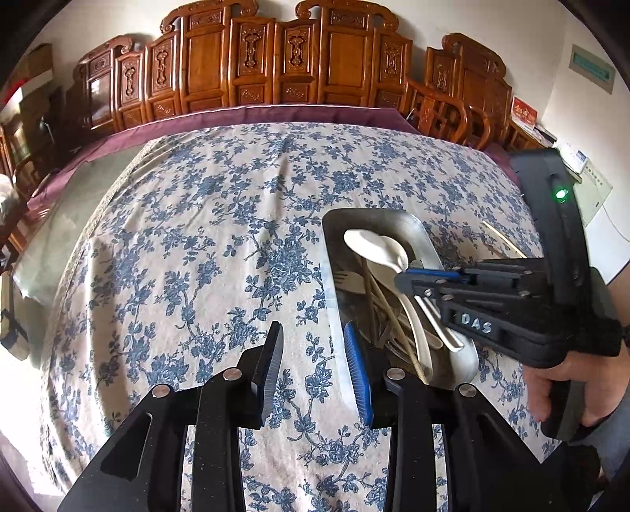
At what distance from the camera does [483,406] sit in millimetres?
55

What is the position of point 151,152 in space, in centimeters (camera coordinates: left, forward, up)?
(40.4, 44.8, 28.7)

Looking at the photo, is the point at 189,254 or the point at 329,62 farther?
the point at 329,62

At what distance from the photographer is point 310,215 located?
0.336 m

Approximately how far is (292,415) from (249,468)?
0.220 ft

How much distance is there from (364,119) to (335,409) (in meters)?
1.065

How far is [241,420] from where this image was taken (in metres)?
0.066

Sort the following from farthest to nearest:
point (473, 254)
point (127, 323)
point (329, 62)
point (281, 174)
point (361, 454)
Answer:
point (329, 62), point (281, 174), point (473, 254), point (127, 323), point (361, 454)

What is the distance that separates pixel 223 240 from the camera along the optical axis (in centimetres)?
29.7

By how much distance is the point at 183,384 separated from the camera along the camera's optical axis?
19.1 centimetres

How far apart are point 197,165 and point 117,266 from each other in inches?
9.92

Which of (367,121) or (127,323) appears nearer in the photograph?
(127,323)

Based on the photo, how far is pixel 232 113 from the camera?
87.7cm

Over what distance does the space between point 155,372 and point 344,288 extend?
0.218m

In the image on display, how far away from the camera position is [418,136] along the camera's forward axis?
1.918ft

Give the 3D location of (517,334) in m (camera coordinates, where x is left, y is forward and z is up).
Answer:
(-0.095, 0.081, -0.031)

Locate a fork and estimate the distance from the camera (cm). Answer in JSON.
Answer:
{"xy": [350, 279], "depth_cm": 25.3}

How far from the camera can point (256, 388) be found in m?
0.075
